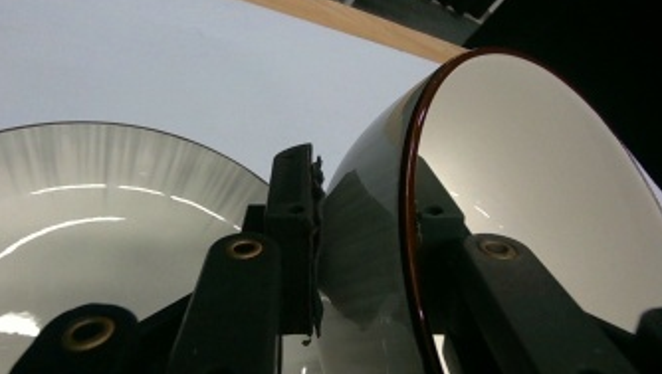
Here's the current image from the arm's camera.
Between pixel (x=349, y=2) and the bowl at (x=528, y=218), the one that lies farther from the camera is pixel (x=349, y=2).
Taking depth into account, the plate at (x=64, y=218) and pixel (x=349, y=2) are 186.6 cm apart.
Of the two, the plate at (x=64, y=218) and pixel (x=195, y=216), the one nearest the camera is the plate at (x=64, y=218).
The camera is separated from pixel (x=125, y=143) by 18.1 cm.
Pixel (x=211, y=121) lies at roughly 25.1 cm from the camera.
